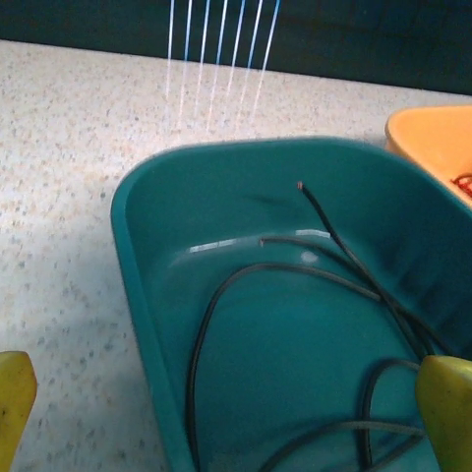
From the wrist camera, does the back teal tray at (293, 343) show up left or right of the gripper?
right
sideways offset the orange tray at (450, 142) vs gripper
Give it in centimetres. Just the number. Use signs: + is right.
17.2
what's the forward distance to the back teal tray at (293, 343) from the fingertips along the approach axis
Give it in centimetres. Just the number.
7.7
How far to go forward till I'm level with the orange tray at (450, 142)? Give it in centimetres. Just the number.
22.5
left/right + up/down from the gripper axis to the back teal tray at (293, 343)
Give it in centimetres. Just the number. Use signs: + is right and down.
(3.4, 6.0)
